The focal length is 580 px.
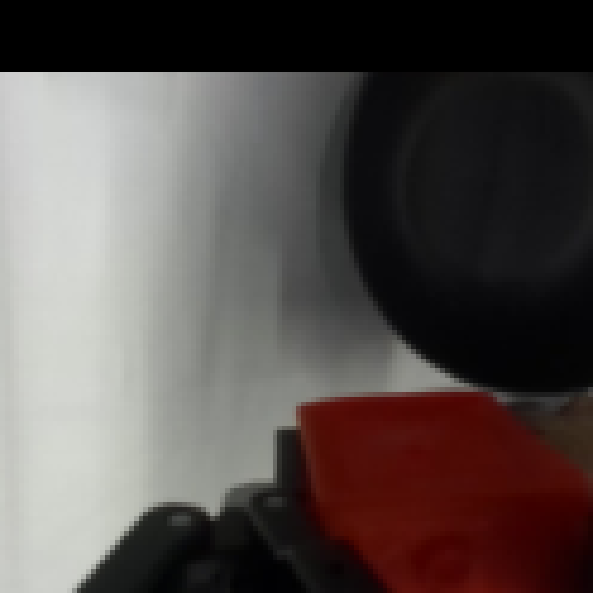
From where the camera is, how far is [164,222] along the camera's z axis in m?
0.28

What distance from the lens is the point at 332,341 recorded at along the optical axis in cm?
29.4

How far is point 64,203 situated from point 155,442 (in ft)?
0.41

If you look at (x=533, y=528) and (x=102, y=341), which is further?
(x=102, y=341)

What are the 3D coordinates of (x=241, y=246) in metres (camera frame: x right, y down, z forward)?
(-0.027, -0.024, 0.286)

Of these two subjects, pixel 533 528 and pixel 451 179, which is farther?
pixel 451 179

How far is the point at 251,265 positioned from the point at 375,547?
195 mm

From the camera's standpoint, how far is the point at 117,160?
0.915 ft

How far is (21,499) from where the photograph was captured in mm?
295

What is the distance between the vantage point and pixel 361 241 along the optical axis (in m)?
0.24

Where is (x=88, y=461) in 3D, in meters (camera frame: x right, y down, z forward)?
(-0.109, 0.086, 0.295)

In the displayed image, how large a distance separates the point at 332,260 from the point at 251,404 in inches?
3.31

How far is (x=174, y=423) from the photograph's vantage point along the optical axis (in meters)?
0.29

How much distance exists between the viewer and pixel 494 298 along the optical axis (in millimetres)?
292

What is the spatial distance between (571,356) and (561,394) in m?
0.03

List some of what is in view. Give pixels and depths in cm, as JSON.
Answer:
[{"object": "black bowl", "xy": [576, 222], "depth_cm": 29.2}, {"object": "red cube", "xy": [442, 514], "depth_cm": 10.8}]

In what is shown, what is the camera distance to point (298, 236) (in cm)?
28.7
